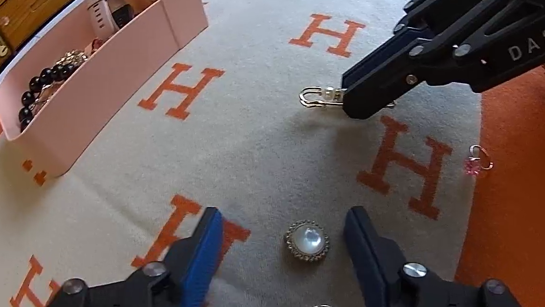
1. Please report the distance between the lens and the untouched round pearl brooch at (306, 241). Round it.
about 5 in
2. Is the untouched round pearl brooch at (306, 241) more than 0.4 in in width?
yes
